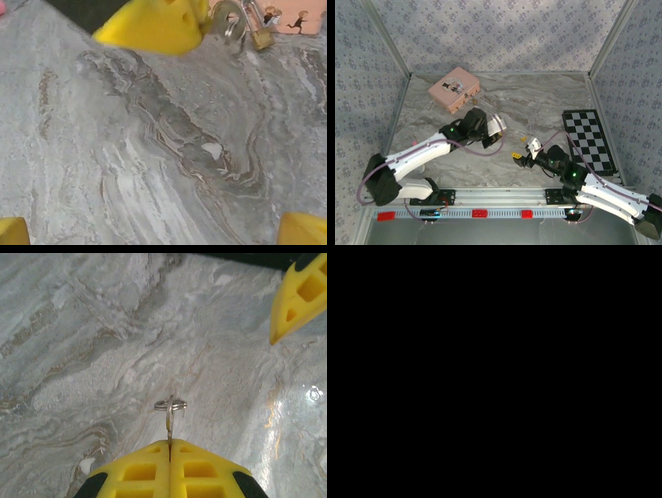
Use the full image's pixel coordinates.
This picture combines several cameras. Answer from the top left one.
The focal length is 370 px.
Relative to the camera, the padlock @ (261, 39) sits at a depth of 48.6 cm.
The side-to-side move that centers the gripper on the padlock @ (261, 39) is 14.5 cm to the right.
